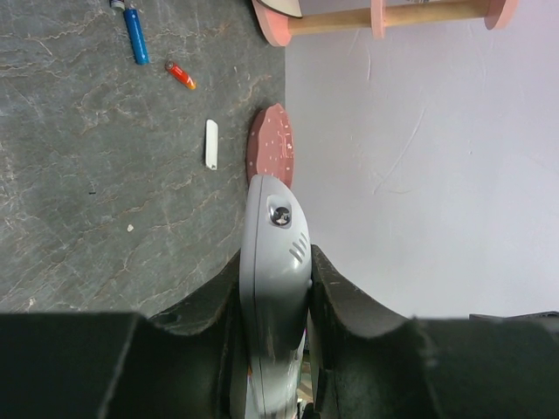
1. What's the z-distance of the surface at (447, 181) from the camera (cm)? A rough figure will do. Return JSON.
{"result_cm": 69}
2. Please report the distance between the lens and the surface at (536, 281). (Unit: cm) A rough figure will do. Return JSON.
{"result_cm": 69}
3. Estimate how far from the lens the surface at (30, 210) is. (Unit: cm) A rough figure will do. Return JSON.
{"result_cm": 22}
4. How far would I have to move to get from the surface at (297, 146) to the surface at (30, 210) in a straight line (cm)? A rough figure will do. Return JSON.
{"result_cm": 59}
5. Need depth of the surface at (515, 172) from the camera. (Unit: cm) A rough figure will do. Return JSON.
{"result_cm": 65}
